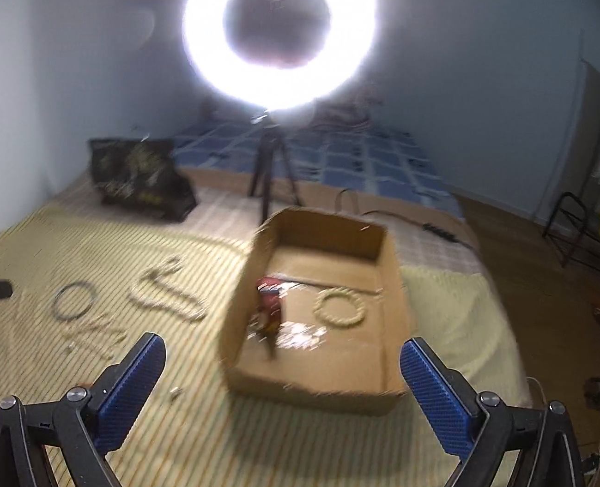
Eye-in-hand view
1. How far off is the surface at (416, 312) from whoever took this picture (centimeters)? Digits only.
35.7
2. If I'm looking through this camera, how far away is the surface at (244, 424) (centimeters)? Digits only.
22.2
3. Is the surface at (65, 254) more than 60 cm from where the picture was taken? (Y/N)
N
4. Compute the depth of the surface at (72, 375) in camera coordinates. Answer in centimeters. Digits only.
21.5
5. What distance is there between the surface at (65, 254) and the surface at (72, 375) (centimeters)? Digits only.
24.3
